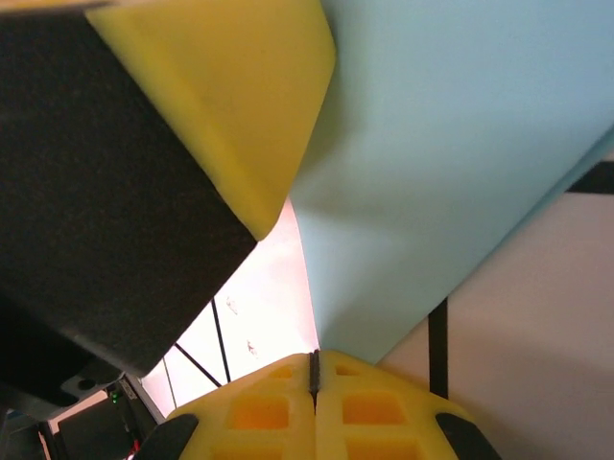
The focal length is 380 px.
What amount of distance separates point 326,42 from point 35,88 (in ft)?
0.15

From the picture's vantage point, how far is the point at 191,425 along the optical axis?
0.06 meters

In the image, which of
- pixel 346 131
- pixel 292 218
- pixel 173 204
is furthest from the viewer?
pixel 292 218

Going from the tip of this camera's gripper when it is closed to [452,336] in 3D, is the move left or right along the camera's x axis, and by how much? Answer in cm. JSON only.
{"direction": "right", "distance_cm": 2.4}

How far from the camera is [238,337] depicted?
14.1 cm

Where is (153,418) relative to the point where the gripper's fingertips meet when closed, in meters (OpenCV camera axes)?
(-0.151, 0.144, 0.270)

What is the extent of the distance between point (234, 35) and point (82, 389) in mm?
66

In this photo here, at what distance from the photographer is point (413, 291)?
7.1 centimetres

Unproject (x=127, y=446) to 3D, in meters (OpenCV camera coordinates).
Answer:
(-0.175, 0.206, 0.365)

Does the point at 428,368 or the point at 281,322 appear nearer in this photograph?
the point at 428,368

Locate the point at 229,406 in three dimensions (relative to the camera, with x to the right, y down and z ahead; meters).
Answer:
(-0.014, 0.031, 0.068)

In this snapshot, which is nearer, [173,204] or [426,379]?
[173,204]

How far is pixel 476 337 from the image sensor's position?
0.208ft

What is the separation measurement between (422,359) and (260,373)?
0.03 m

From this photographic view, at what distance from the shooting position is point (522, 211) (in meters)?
0.05

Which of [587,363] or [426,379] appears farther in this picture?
[426,379]

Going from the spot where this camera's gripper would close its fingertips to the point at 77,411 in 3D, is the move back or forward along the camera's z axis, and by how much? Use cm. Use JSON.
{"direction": "forward", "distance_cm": 26.9}

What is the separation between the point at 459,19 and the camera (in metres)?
0.05

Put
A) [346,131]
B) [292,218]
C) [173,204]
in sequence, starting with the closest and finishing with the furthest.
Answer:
[173,204] < [346,131] < [292,218]

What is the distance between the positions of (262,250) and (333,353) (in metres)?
0.04

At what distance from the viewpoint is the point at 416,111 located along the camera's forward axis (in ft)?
0.20

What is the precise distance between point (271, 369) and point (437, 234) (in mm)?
44

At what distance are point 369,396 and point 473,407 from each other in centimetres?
1.9

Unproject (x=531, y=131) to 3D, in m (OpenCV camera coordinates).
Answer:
(0.029, -0.013, 0.049)

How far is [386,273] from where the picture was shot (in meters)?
0.07

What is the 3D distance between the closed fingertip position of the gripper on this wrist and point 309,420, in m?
0.03

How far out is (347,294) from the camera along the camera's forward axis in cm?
8.6
